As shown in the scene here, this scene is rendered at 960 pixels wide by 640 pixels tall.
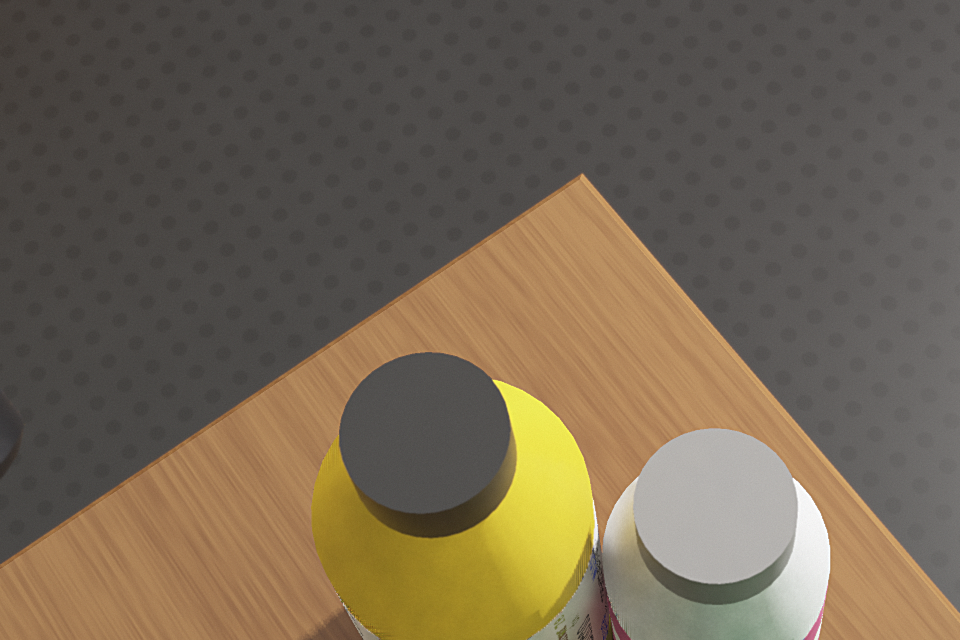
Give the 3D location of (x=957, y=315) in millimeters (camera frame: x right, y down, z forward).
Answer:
(298, -3, 1246)

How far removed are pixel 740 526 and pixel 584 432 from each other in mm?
114

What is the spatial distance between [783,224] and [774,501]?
93.9 centimetres

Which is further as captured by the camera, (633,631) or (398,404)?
(633,631)

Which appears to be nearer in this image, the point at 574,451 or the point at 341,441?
the point at 341,441

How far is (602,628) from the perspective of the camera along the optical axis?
1.395ft

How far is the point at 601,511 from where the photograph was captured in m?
0.464

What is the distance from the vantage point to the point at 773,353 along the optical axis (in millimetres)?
1249

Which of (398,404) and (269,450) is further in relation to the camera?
(269,450)

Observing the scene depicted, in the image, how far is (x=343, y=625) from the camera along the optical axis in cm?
45.9

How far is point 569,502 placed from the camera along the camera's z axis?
0.369 metres

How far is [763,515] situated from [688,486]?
0.048 ft

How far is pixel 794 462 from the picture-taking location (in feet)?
1.522

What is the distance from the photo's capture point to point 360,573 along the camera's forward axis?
36.6cm

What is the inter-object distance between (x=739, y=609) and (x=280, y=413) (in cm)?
15.1

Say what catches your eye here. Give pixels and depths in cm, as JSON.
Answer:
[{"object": "bottle", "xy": [715, 546], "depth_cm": 36.1}]

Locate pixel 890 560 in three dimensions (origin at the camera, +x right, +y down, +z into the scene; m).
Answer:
(0.093, 0.054, 0.452)

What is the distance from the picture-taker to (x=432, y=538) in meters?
0.352
